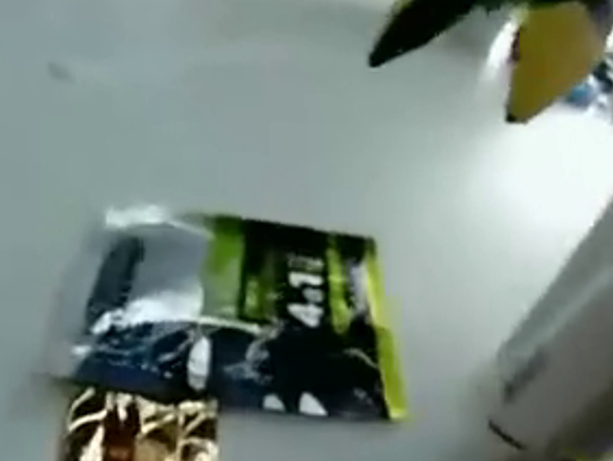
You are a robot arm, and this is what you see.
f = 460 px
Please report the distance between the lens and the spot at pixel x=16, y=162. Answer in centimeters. 26.5 cm
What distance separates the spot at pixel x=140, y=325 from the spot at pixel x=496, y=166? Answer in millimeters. 360 mm
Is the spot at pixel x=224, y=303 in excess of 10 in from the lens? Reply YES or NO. NO
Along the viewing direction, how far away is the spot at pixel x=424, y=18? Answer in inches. 7.8 in
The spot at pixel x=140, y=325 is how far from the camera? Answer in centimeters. 19.6 cm
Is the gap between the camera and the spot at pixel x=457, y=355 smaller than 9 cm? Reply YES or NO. NO
